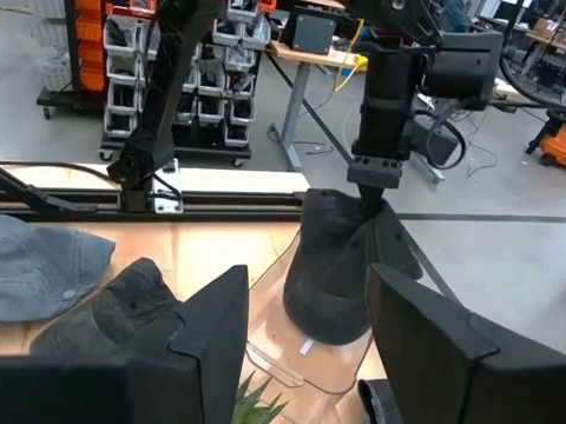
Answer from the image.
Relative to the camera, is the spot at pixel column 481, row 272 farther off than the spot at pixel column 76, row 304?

yes

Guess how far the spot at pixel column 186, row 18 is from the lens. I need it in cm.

45.8 cm or so.

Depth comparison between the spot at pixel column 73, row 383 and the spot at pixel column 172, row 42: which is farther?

The spot at pixel column 172, row 42, I'd say.

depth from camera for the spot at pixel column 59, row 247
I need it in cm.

Close to 52.5 cm.

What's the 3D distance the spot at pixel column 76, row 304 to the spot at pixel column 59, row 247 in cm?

Straight line: 8.5 cm.

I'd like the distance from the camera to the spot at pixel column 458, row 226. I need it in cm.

Depth: 260.4 cm.

